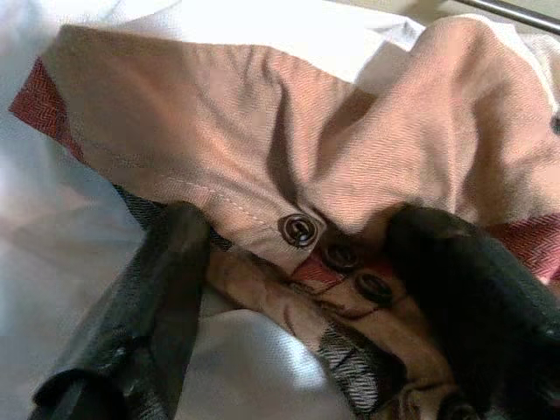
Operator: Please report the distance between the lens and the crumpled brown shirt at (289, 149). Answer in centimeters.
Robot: 9.3 centimeters
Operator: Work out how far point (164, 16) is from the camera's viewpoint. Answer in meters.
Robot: 0.103 meters
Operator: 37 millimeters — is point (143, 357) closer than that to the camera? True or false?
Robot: false
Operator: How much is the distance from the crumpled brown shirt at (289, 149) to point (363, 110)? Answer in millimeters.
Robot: 24 millimeters
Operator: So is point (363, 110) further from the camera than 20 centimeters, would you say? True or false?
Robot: false
